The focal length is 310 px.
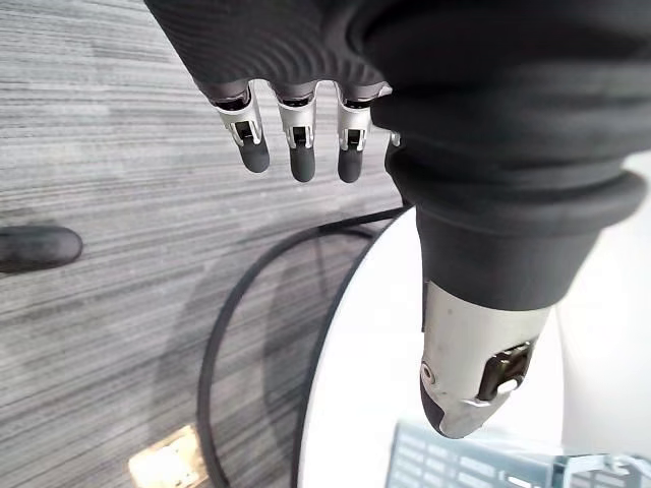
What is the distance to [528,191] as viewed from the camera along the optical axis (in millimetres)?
51

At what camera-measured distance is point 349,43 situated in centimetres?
6.9

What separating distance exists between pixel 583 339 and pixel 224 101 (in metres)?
0.588

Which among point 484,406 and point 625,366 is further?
point 625,366

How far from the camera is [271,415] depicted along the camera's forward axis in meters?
0.486

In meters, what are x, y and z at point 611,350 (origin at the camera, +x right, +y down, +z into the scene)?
(0.408, 0.142, 0.452)

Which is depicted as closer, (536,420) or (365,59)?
(365,59)

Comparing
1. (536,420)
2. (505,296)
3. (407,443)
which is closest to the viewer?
(505,296)

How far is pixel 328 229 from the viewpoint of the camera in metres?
0.582

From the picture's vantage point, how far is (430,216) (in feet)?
0.207

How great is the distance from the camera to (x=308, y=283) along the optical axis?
545 mm

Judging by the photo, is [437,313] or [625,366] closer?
[437,313]

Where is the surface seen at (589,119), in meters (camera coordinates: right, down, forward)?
(0.036, -0.019, 0.043)

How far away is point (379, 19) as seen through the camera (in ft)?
0.182

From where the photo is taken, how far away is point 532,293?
6.3cm

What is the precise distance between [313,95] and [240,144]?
0.051 metres

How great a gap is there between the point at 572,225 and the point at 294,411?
53.7cm

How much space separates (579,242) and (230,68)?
98 millimetres

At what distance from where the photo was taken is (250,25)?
7.0 cm

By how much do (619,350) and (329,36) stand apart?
589 millimetres

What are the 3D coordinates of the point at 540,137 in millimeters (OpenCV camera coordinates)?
(30, -17, 45)

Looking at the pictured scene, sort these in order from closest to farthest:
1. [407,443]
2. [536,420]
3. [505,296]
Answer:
1. [505,296]
2. [407,443]
3. [536,420]

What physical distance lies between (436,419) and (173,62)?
0.592m
